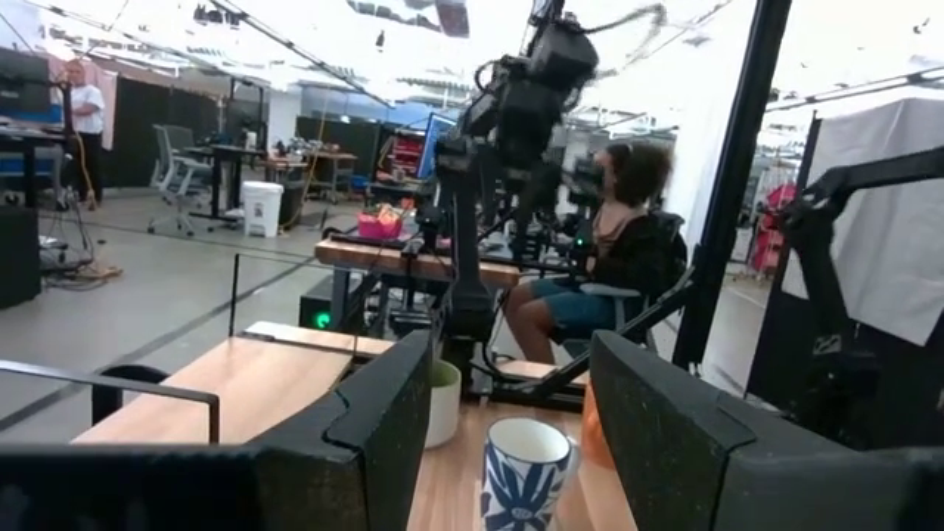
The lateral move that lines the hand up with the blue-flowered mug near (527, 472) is 3.6cm to the right.
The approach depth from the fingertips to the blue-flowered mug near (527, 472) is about 24.4cm.
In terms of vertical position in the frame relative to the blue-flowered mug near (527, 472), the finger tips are further up.
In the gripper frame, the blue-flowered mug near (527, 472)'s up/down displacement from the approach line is 26.3cm down.
